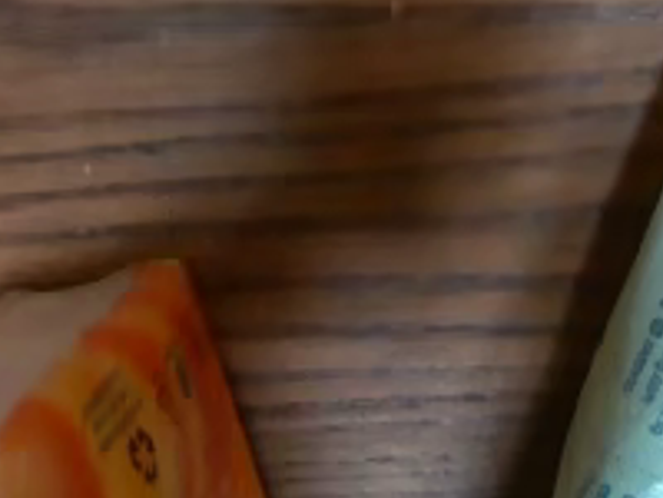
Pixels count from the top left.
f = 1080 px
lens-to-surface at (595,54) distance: 11.5 cm.
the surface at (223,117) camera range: 12.0 cm.
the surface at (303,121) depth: 11.9 cm.
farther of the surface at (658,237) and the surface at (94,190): The surface at (94,190).
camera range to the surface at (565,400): 12.4 cm.
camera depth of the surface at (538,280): 12.1 cm.
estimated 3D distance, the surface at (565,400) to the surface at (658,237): 2.9 cm.
